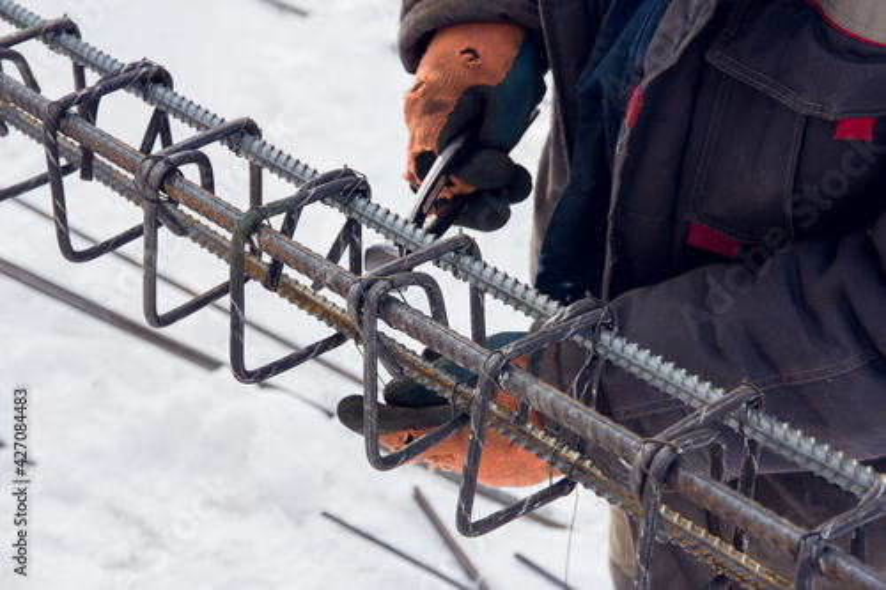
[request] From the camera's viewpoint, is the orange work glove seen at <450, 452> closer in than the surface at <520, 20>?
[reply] Yep.
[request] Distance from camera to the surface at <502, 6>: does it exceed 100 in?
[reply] Nope.
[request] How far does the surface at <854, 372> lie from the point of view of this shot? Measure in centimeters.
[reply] 118.1 cm.
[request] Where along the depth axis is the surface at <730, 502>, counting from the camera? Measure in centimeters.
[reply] 100.3 cm.
